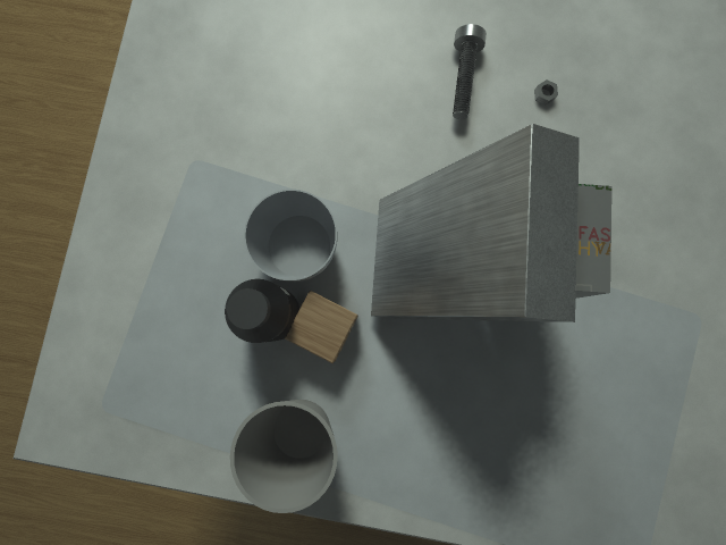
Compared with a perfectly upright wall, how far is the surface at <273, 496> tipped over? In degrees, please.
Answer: 7
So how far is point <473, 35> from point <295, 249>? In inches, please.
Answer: 10
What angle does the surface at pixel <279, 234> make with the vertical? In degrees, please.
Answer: 89
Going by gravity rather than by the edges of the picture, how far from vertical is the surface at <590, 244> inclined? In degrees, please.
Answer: 90
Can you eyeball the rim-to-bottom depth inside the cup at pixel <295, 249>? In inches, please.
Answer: 2
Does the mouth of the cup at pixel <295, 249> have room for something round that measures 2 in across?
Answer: Yes
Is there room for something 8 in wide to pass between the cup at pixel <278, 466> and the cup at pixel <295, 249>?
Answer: No
